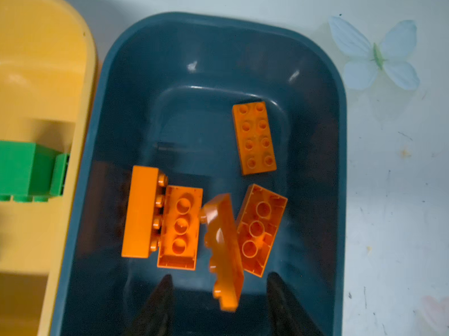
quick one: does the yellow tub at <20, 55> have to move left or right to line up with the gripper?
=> right
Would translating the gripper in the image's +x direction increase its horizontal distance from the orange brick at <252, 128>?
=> no
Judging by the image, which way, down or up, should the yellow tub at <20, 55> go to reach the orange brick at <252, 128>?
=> down
